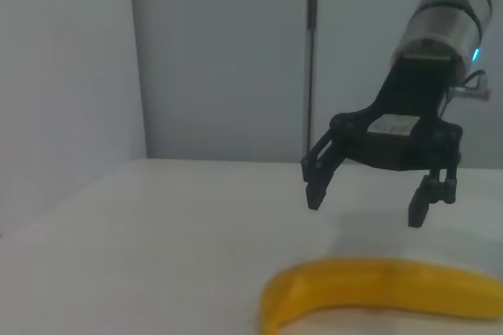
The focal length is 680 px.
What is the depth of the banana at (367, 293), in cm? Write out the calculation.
Real span ≈ 16.8 cm
Edges: (260, 306), (492, 279)
Span in pixels = √((492 - 260)² + (306 - 279)²) = 234 px
Depth = focal length · real span / span in pixels = 680 · 16.8 / 234 = 48.8 cm
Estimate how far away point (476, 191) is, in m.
0.750
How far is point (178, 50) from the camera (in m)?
0.943
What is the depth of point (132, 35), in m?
0.942
